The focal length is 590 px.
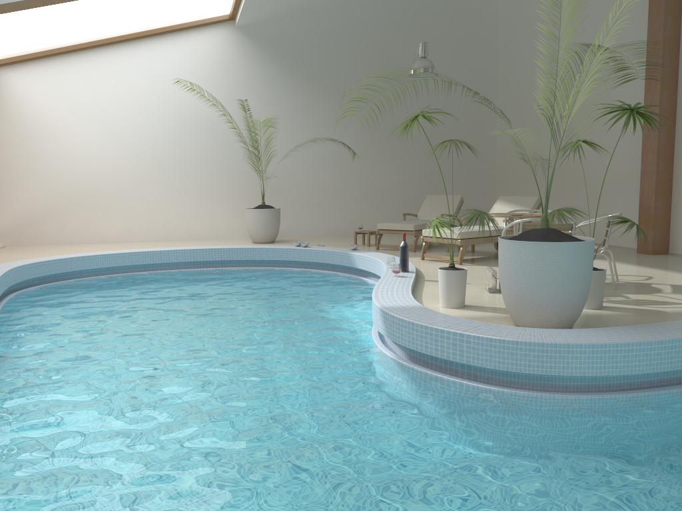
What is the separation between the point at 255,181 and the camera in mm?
11877

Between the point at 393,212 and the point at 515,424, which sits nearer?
the point at 515,424

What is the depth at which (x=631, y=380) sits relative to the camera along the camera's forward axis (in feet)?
12.2

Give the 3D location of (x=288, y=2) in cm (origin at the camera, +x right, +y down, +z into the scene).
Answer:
(-96, -458, 1069)

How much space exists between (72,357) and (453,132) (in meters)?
10.1

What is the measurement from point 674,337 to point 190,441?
294cm

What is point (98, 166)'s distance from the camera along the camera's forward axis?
11.1 metres

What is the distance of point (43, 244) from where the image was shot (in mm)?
10989

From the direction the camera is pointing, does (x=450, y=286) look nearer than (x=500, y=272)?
No

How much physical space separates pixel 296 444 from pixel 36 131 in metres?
9.96

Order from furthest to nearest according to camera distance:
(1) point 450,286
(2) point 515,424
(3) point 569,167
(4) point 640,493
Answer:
(3) point 569,167 > (1) point 450,286 > (2) point 515,424 > (4) point 640,493

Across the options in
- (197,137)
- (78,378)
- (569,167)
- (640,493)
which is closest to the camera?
(640,493)

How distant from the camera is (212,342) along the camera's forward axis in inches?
195

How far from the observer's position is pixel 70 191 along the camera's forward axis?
11010 millimetres

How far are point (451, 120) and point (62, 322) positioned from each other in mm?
9449

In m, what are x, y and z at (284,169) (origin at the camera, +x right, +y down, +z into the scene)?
(-1.14, -1.75, 12.01)

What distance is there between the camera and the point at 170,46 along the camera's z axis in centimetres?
1119

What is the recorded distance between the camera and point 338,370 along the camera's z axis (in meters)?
4.16

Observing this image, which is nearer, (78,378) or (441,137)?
(78,378)

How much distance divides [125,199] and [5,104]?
2.61 meters

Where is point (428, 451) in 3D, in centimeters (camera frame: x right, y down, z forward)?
(43, 95, 287)

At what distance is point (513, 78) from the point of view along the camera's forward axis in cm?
1241

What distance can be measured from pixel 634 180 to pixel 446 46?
5269mm
